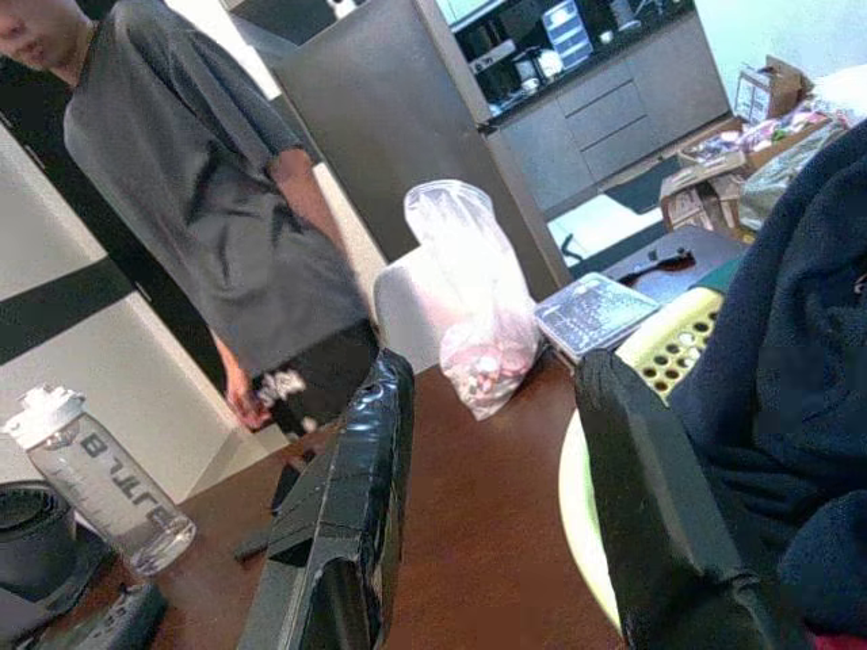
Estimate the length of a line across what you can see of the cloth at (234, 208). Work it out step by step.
Physical size ≈ 59.4 cm
Edges: (95, 36), (336, 333)
Size in pixels = sqrt((336 - 95)^2 + (333 - 36)^2) = 382 px
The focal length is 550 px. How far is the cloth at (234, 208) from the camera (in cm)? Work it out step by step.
Distance = focal length * physical size / size in pixels = 550 * 59.4 / 382 = 85.5 cm
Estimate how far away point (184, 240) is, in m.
0.914
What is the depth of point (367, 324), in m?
0.950
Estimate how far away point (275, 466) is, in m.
0.739
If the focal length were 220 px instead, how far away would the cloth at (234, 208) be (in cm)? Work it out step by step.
Distance = focal length * physical size / size in pixels = 220 * 59.4 / 382 = 34.2 cm
